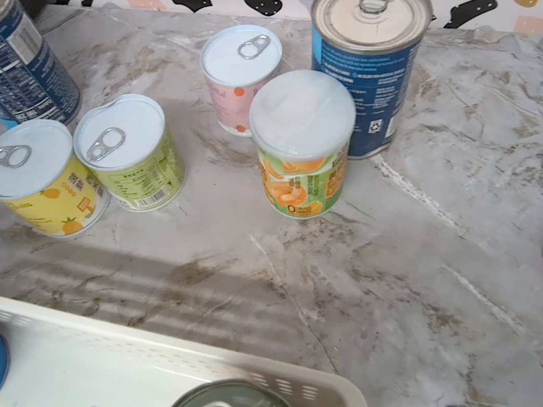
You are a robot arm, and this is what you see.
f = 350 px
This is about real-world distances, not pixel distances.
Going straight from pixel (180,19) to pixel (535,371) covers 49.9 cm.
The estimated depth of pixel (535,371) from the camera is 23.0 cm.
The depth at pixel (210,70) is 32.1 cm.
